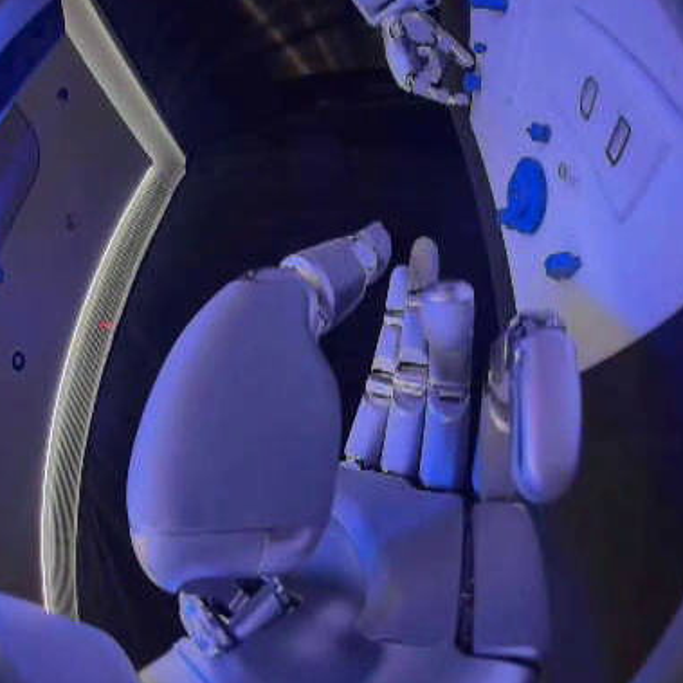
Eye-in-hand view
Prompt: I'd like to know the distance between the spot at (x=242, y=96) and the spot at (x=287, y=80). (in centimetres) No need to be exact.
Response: Close to 31 centimetres.

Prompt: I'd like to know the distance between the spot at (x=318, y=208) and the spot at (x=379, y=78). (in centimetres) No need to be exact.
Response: Close to 78 centimetres.

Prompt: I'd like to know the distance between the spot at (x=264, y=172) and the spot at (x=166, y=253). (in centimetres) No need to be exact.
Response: Close to 65 centimetres.

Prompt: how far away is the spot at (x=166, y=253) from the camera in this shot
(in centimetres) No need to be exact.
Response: I'd say 110 centimetres.

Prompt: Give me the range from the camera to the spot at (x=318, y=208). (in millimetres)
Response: It's 868 millimetres away.

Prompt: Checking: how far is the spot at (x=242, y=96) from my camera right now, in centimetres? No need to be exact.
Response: 112 centimetres.

